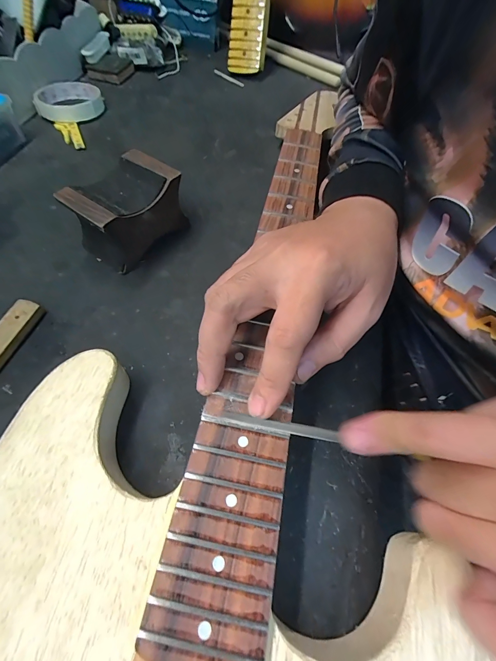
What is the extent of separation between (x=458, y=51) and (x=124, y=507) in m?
0.313

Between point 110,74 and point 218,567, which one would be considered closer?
point 218,567

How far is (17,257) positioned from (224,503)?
0.962 feet

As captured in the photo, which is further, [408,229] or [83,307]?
[83,307]

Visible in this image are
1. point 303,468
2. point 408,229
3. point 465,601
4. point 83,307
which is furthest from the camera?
point 83,307

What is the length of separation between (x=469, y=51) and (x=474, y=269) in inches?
4.81

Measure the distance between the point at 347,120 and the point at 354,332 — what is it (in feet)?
0.862

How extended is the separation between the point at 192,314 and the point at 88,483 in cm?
14.7

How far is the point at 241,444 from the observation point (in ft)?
0.573

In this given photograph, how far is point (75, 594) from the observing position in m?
0.143

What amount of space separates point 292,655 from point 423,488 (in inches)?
3.99

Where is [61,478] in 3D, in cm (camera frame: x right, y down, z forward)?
(-10.3, 8.2, 16.7)

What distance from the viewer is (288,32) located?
0.545 meters

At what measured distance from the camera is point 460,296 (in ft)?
0.712

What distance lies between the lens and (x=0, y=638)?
134mm

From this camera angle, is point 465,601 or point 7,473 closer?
point 465,601

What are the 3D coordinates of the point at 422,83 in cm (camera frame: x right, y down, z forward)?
(11.6, -16.4, 19.9)

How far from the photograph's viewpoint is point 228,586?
141mm

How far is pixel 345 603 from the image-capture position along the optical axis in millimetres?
173

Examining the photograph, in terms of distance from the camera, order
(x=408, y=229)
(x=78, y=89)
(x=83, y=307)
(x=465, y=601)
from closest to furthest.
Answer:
(x=465, y=601) < (x=408, y=229) < (x=83, y=307) < (x=78, y=89)

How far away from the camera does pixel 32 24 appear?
0.393 meters

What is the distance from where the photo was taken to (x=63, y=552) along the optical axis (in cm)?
15.0

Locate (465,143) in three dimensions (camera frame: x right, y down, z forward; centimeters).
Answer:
(13.3, -11.4, 18.3)
